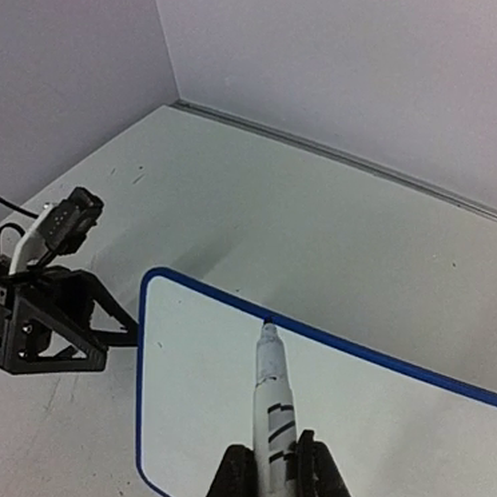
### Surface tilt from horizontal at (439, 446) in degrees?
58°

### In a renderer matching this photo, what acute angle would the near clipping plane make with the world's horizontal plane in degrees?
44°

